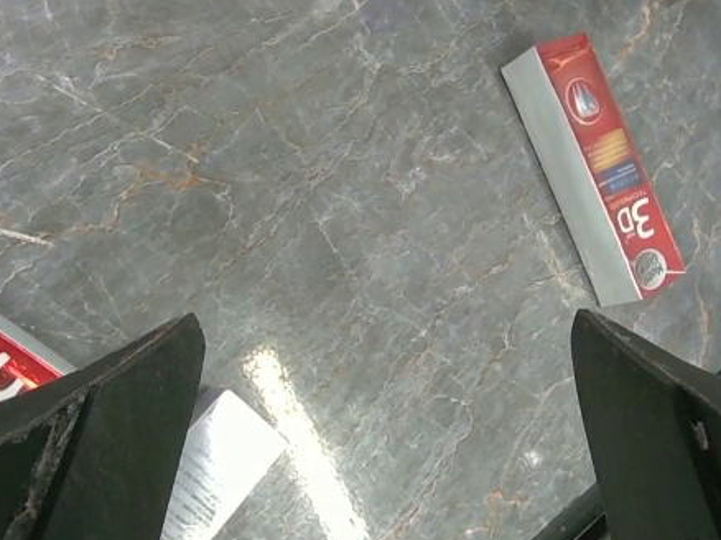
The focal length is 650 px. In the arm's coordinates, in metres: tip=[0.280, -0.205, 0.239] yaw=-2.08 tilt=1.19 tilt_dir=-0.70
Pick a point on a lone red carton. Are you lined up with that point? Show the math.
Lone red carton: pixel (606, 173)
Spot straight below the gripper: (220, 381)
Gap right in the image ≈ 0.262 m
Gap up in the image ≈ 0.153 m
Image right, in the arm's axes = (cos(yaw), sin(yaw)) = (cos(-2.08), sin(-2.08)) = (-0.487, -0.873)
Image up, in the arm's axes = (-sin(yaw), cos(yaw)) = (0.873, -0.487)
Move = gap right × image right + gap up × image up = 0.262 × (-0.487, -0.873) + 0.153 × (0.873, -0.487) = (0.006, -0.303) m
Target = tip + move = (0.280, -0.205) + (0.006, -0.303) = (0.286, -0.508) m
Distance to move = √(0.006² + (-0.303)²) = 0.303 m
Lined up (within 0.02 m)? 0.303 ≥ 0.02, so no
